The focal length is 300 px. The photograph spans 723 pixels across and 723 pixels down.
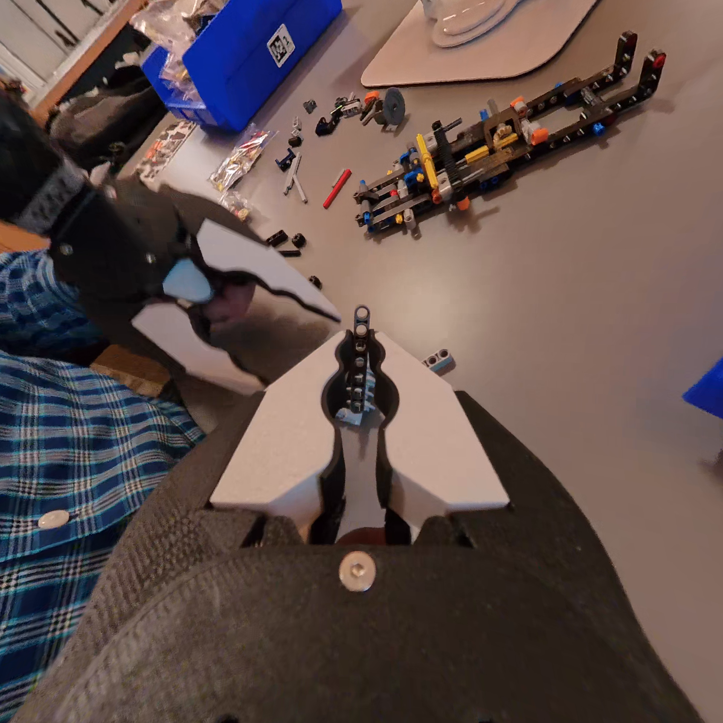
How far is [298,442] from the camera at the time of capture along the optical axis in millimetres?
77

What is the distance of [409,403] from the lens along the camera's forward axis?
0.294 feet

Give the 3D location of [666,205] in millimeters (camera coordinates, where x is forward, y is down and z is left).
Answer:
(169, -87, -170)

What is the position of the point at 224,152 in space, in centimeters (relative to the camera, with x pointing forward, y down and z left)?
(47.8, -32.9, 21.5)

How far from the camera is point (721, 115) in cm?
17.4

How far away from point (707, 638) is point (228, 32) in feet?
2.24

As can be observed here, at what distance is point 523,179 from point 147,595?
28.1 cm

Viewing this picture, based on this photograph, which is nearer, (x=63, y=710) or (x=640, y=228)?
(x=63, y=710)

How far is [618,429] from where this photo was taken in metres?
0.14

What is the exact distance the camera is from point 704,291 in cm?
14.7

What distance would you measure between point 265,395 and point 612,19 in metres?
0.38

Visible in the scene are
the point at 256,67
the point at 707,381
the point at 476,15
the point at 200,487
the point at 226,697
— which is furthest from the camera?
the point at 256,67

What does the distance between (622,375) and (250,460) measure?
174 millimetres

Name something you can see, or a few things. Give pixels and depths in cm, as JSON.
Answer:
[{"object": "red axle", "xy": [337, 187], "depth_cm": 30.4}, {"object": "short grey beam", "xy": [438, 358], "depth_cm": 18.8}, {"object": "blue bin", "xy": [250, 58], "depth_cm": 43.6}]

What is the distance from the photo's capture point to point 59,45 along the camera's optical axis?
413.7 cm

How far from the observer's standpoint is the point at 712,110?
17.7cm

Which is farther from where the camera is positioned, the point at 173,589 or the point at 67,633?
the point at 67,633

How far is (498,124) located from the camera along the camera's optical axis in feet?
0.74
